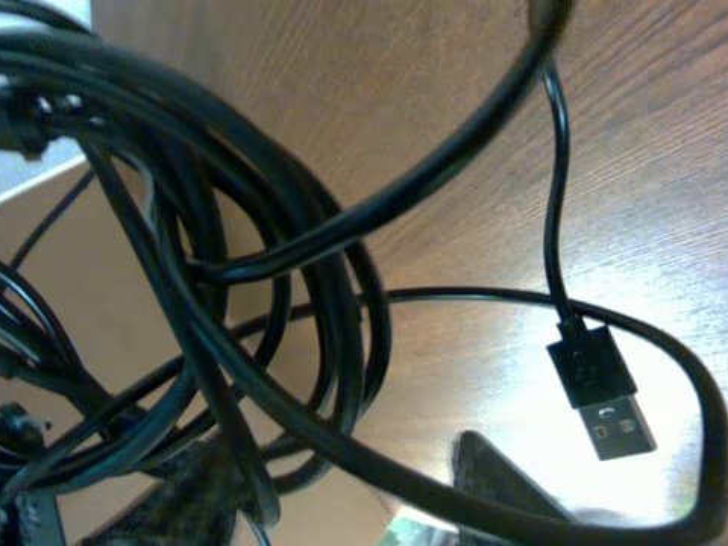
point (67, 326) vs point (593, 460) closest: point (593, 460)
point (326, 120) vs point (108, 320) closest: point (326, 120)
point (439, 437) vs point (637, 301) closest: point (637, 301)
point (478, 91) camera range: 28 cm
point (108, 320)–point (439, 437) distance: 53 cm
